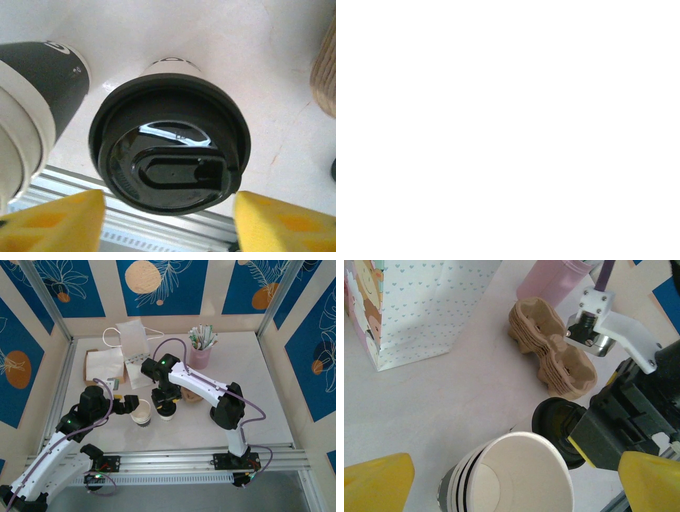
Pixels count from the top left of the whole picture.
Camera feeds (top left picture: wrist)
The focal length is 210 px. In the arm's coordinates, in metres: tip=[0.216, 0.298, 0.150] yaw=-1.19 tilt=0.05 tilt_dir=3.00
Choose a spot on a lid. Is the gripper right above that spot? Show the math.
Lid: at (158, 131)
Spot straight below the gripper: (170, 178)
Error right in the image ≈ -0.005 m
Error up in the image ≈ 0.027 m
Image right, in the arm's axes = (cos(yaw), sin(yaw)) = (cos(-1.19), sin(-1.19)) = (0.372, -0.928)
Image up, in the arm's axes = (-sin(yaw), cos(yaw)) = (0.928, 0.372)
Move = error right × image right + error up × image up = -0.005 × (0.372, -0.928) + 0.027 × (0.928, 0.372) = (0.023, 0.015) m
New position = tip + move = (0.216, 0.298) + (0.023, 0.015) = (0.239, 0.313) m
Distance to move = √(0.023² + 0.015²) = 0.027 m
Lined up (within 0.02 m)? 0.027 ≥ 0.02, so no
